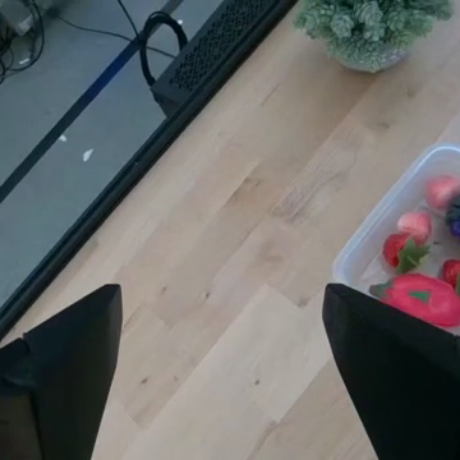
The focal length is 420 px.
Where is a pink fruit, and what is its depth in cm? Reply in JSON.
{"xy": [445, 185], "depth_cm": 38.0}
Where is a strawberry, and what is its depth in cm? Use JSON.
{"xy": [405, 251], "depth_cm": 36.5}
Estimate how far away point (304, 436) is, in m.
0.37
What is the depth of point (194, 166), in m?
0.51
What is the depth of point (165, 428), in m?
0.41
